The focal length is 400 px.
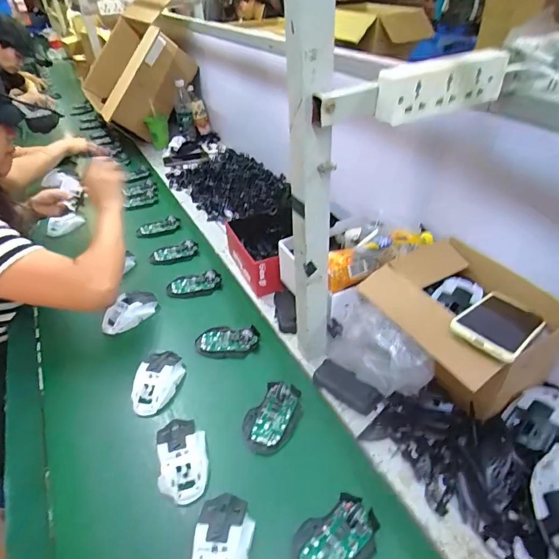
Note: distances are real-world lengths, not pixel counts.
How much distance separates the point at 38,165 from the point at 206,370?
1151mm

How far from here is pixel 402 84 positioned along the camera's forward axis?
0.404 meters

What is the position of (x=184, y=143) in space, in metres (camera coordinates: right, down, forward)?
(-0.342, -0.490, 1.433)

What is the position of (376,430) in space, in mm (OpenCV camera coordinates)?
(140, 218, 573)

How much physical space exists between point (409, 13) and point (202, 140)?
1226 mm

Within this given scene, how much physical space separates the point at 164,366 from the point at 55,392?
19.5 cm

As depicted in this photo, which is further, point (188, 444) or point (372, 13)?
point (372, 13)

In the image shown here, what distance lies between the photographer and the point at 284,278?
2.542ft

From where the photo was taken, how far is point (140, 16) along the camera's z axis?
4.654ft

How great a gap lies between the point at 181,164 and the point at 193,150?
108 millimetres

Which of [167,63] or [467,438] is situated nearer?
[467,438]

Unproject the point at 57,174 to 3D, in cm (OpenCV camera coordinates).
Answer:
(-72.5, -34.1, 129.6)

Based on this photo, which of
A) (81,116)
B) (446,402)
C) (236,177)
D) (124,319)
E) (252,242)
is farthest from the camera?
(81,116)

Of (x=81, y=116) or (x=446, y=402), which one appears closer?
(x=446, y=402)

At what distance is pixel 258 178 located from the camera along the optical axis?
1.154 meters

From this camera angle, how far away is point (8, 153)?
771mm

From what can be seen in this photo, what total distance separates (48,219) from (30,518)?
752 mm

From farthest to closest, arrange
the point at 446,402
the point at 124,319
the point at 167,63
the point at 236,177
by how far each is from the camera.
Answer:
the point at 167,63 > the point at 236,177 > the point at 124,319 > the point at 446,402

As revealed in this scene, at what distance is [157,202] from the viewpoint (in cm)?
117.6

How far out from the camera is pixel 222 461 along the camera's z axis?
2.102 ft

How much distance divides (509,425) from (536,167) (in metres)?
0.359

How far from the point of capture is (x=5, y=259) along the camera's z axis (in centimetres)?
64.5

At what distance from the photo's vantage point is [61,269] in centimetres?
65.7
